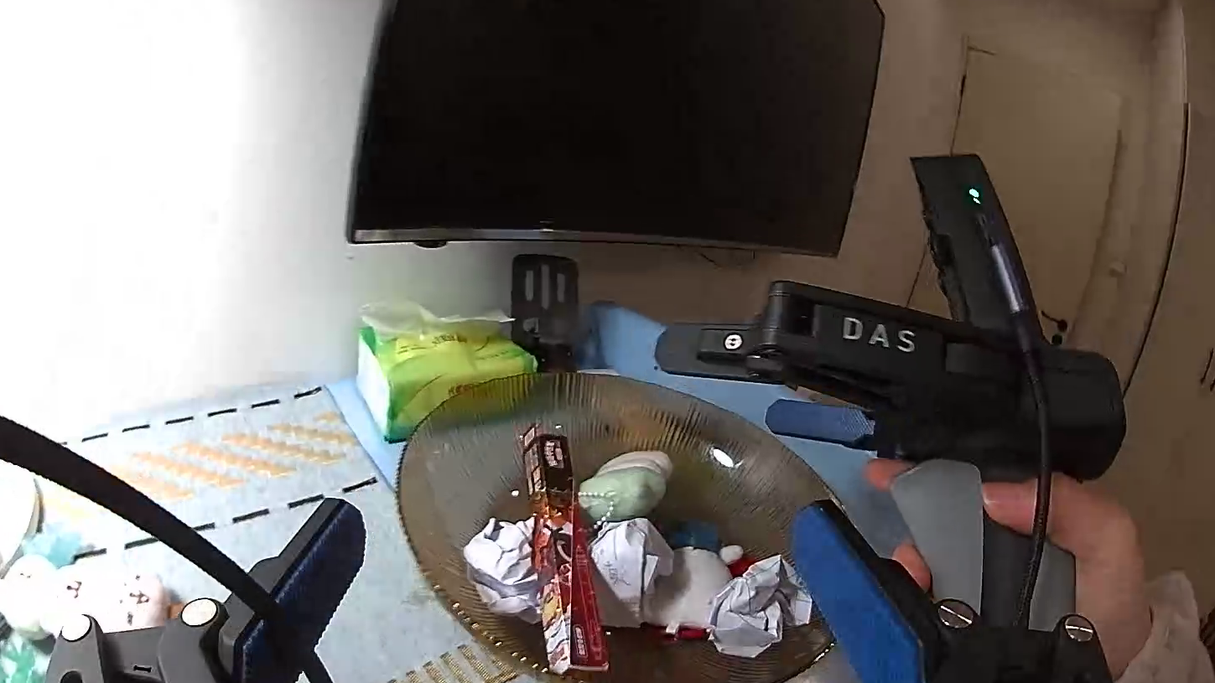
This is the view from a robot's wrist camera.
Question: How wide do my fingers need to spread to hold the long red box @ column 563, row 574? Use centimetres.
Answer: I'd estimate 3 cm.

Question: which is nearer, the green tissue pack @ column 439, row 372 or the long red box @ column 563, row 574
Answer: It's the long red box.

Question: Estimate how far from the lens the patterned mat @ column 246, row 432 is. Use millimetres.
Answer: I'd say 338 mm.

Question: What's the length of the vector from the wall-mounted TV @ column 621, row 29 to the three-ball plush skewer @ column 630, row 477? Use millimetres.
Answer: It's about 339 mm.

